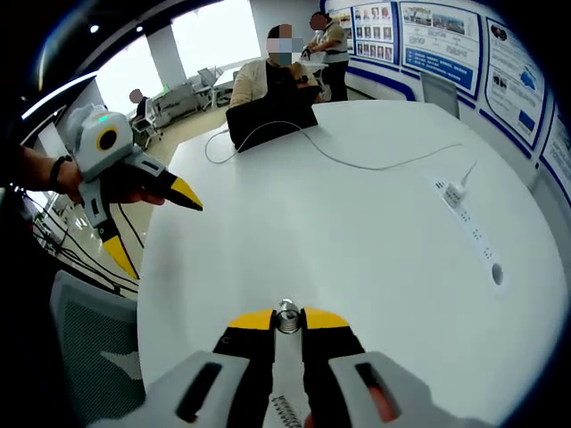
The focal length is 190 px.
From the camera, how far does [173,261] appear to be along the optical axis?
25.9 cm

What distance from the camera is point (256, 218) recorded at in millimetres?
289

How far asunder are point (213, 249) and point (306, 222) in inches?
5.69

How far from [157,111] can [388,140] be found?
4685 millimetres

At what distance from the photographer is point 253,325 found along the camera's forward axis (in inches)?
3.23

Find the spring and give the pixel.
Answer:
[285,411]

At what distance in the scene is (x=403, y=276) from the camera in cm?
20.1

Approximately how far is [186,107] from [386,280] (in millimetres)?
4645

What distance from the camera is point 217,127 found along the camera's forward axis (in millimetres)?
2450

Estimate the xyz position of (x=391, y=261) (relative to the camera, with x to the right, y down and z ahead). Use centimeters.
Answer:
(13.4, 5.4, 21.6)

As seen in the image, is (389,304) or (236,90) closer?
(389,304)

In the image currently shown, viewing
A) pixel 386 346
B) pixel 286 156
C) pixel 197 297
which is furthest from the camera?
pixel 286 156

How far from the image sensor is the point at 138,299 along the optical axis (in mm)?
220

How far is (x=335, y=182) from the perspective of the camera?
0.314 m

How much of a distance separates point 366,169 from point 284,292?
0.860 feet

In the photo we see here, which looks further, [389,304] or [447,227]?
[447,227]

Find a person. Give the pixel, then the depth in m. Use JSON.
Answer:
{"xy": [268, 80], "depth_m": 0.738}

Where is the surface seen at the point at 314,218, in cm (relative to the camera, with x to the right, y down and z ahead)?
(3.7, -0.3, 27.5)

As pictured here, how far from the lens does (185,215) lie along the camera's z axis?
1.043 ft
